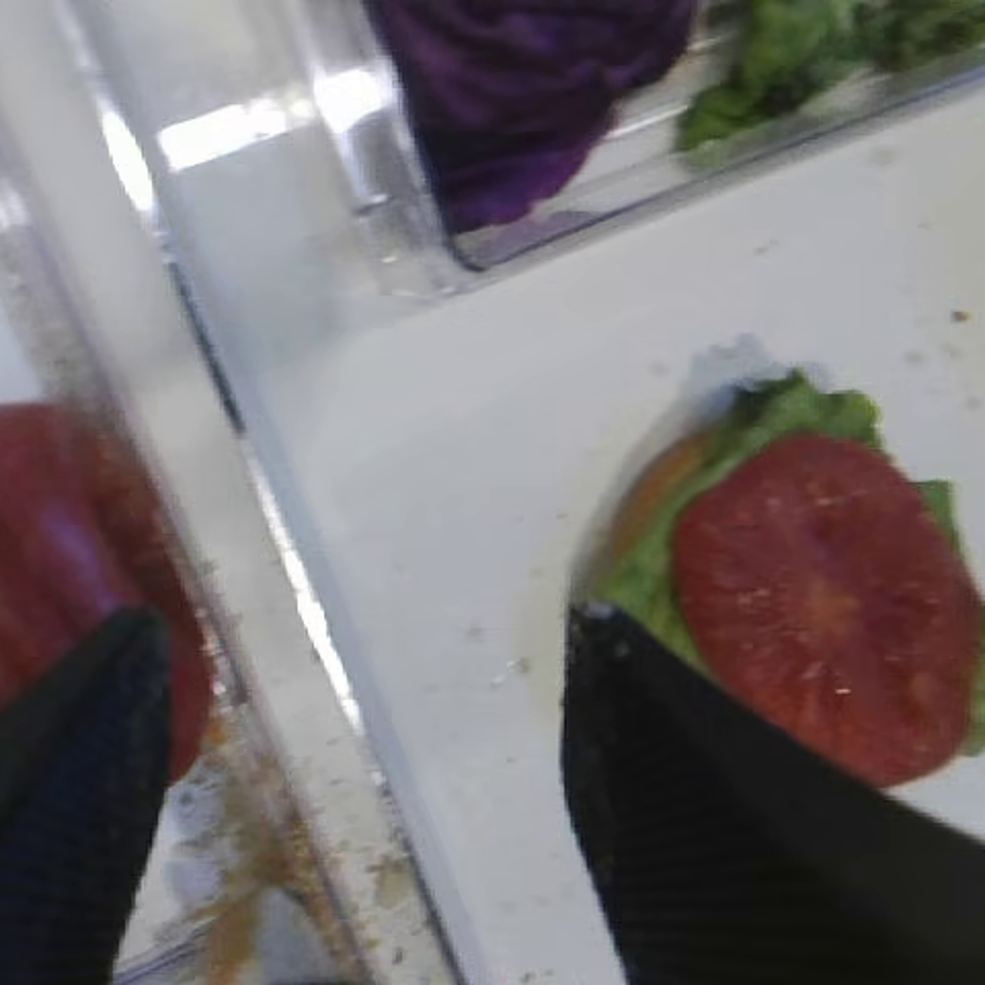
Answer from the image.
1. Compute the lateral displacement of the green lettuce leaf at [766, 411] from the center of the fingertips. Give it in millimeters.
Right by 95 millimeters
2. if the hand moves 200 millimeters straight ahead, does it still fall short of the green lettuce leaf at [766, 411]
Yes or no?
No
